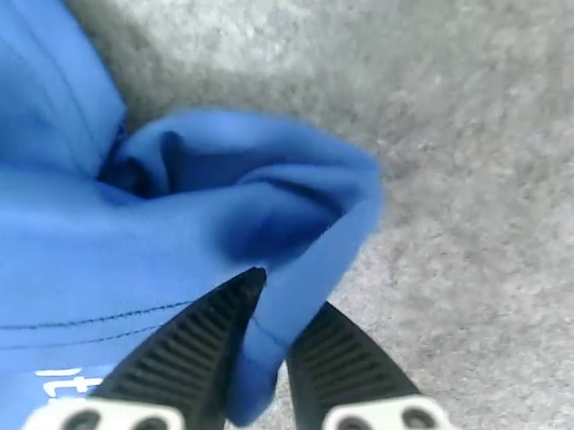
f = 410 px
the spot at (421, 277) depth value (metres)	0.145
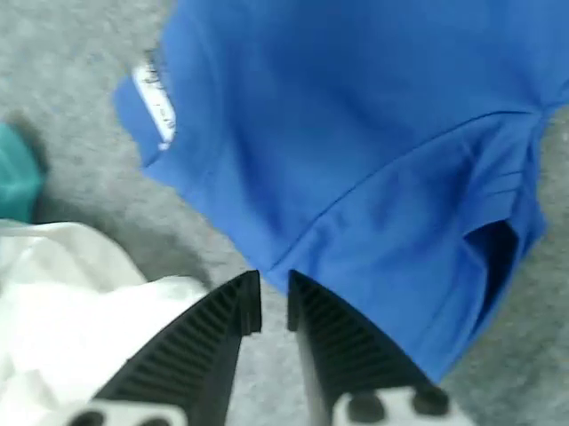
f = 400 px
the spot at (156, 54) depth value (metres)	0.206
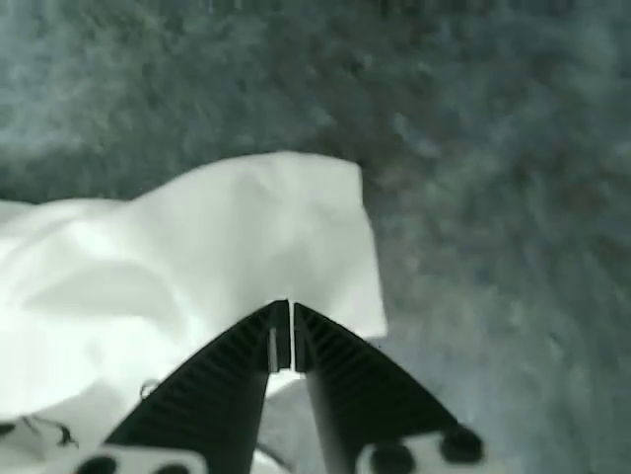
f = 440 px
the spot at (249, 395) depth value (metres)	0.096
